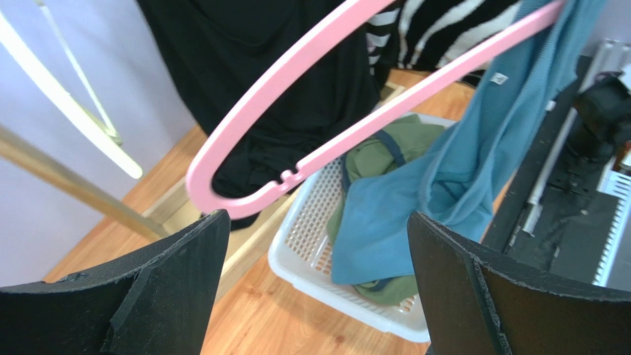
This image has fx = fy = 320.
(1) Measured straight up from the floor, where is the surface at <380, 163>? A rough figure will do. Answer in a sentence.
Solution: It's 0.09 metres up.
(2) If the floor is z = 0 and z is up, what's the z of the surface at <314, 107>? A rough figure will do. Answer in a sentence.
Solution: Its height is 0.16 metres.
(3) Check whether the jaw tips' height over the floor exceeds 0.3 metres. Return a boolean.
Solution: true
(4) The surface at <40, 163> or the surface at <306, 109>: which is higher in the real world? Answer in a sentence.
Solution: The surface at <40, 163> is higher.
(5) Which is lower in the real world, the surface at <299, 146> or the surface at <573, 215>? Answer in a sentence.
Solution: The surface at <573, 215> is lower.
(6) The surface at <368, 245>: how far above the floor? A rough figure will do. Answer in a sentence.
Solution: It's 0.07 metres up.
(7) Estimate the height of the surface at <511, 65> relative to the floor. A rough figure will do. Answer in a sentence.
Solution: Its height is 0.33 metres.
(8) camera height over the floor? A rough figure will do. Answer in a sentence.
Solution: It's 0.55 metres up.
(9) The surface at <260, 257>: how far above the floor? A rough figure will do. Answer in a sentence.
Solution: Its height is 0.00 metres.
